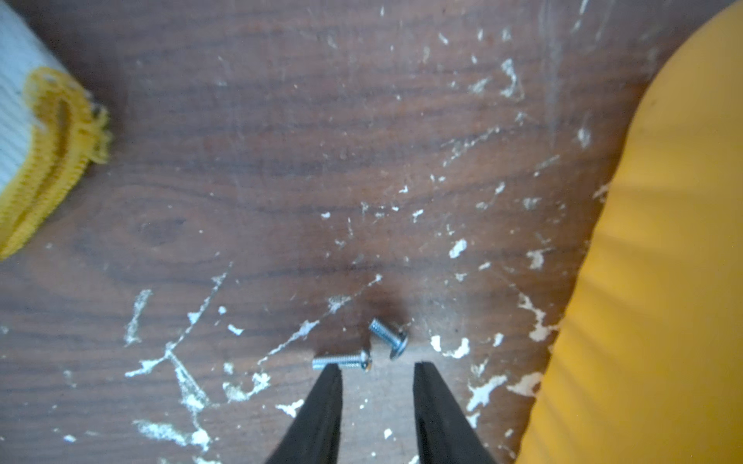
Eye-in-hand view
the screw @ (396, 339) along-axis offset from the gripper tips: 0.01 m.
